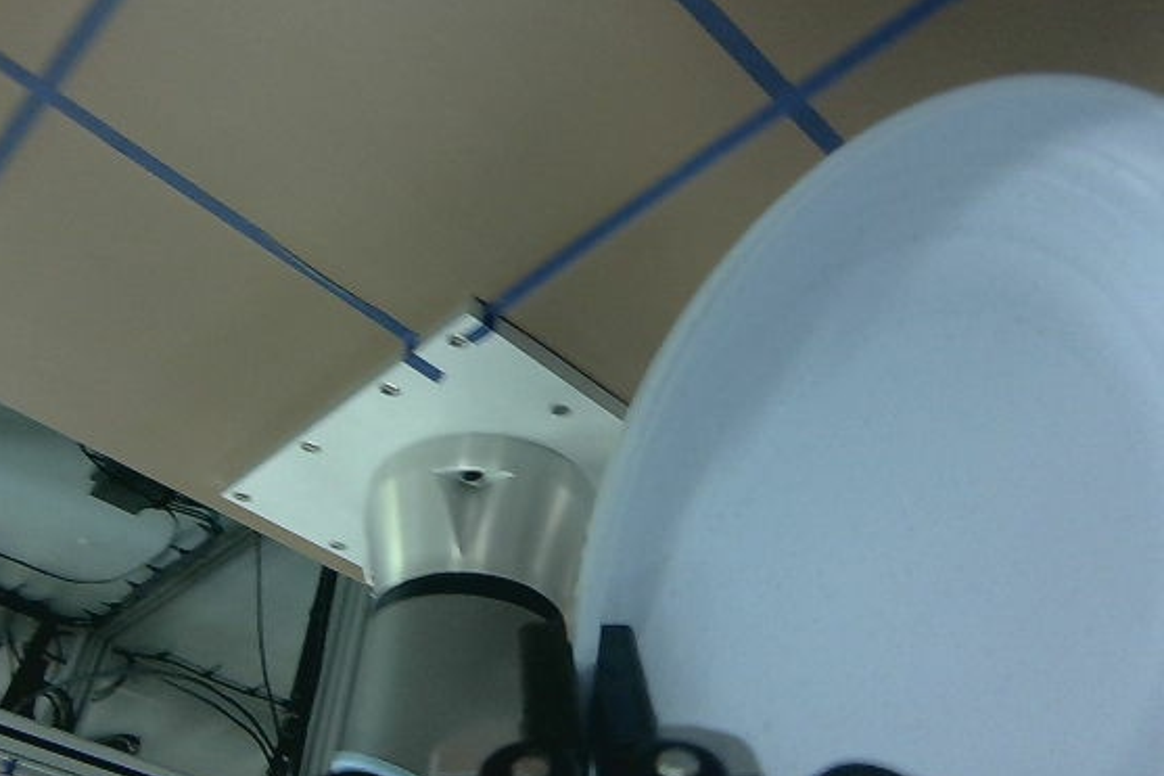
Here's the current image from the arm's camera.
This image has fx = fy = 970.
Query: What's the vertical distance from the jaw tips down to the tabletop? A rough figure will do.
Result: 0.30m
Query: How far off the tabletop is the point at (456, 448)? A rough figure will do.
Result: 0.02m
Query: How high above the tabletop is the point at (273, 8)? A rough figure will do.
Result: 0.00m
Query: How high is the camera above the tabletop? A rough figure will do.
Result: 0.38m
